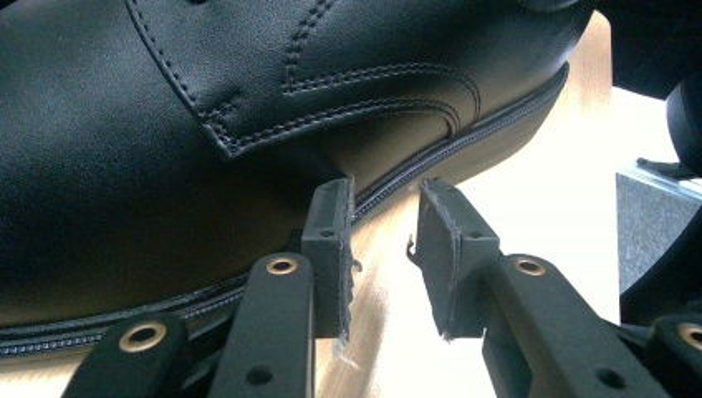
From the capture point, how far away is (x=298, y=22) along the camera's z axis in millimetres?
96

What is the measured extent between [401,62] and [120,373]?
3.89 inches

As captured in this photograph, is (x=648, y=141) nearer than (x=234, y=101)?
No

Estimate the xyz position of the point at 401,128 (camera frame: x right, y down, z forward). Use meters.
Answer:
(0.017, -0.024, 0.120)

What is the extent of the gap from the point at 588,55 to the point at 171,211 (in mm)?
264

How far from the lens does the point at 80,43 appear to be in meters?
0.10

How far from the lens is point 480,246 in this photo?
2.93 inches

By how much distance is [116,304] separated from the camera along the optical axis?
0.11m

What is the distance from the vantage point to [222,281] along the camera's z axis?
0.11m

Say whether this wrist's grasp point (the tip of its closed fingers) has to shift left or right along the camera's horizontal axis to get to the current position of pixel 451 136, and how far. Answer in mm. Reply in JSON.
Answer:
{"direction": "right", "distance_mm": 29}

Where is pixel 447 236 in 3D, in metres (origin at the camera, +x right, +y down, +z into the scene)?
(0.021, 0.008, 0.080)

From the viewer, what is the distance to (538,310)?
59 millimetres

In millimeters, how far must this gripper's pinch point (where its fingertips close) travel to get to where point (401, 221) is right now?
41

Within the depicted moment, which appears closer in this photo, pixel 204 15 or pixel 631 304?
pixel 204 15

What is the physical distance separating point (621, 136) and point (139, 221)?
136.6 centimetres

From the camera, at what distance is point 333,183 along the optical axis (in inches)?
4.01

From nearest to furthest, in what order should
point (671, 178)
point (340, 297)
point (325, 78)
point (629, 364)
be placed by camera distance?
point (629, 364), point (340, 297), point (325, 78), point (671, 178)

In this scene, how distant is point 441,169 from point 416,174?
0.01 meters

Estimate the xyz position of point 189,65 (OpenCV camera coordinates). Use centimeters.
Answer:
(-4.3, -3.6, 9.5)

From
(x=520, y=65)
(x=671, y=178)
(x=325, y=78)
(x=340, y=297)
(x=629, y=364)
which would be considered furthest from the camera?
(x=671, y=178)

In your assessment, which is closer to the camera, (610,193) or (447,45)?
(447,45)

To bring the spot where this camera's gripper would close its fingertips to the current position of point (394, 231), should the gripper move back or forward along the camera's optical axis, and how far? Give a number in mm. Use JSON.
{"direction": "forward", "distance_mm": 36}

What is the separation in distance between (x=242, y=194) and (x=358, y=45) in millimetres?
55

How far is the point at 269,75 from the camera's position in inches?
3.87

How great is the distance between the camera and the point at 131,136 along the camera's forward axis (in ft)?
0.32

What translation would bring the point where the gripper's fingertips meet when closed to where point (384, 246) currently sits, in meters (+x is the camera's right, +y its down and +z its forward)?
(0.004, 0.017, 0.032)
